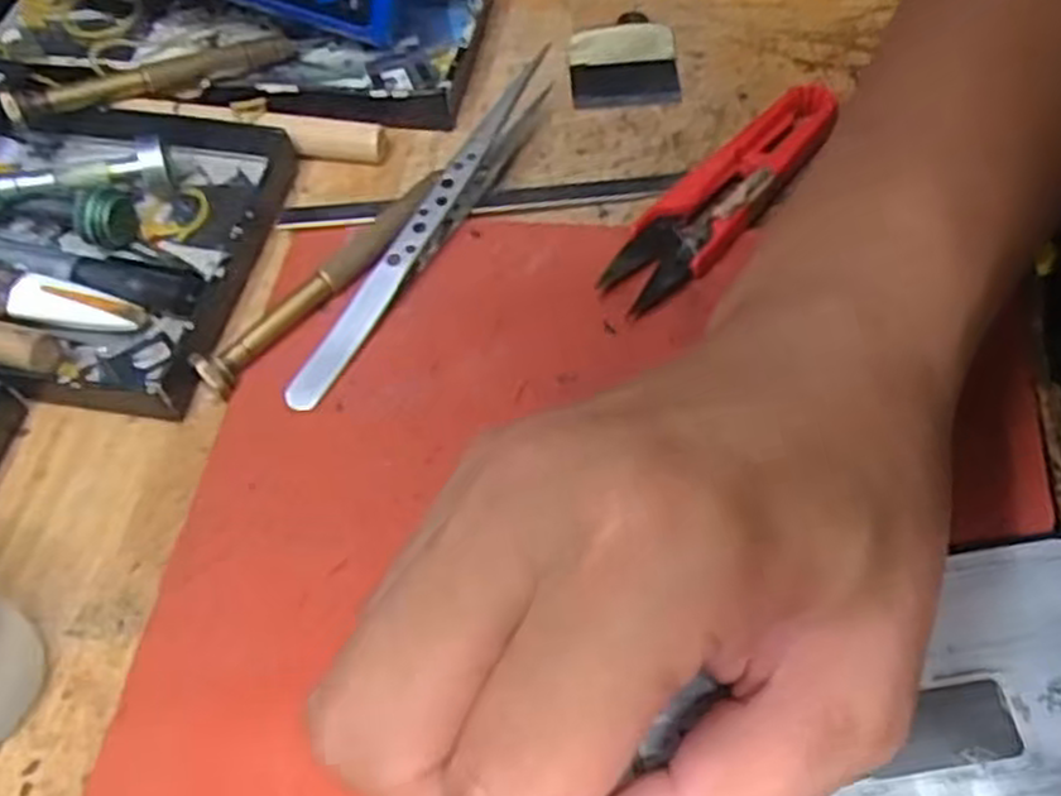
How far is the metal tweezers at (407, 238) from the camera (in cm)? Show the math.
Edges: (548, 49), (288, 409)
Real span across the view ~ 12.6 cm
Span in pixels = sqrt((548 - 288)**2 + (409 - 49)**2) = 444 px
Focal length ~ 960 px
Depth = focal length * real span / span in pixels = 960 * 12.6 / 444 = 27.2 cm
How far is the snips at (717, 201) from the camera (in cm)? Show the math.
Edges: (836, 97), (629, 310)
Real span across the view ~ 8.6 cm
Span in pixels = sqrt((836 - 629)**2 + (310 - 97)**2) = 297 px
Depth = focal length * real span / span in pixels = 960 * 8.6 / 297 = 27.8 cm
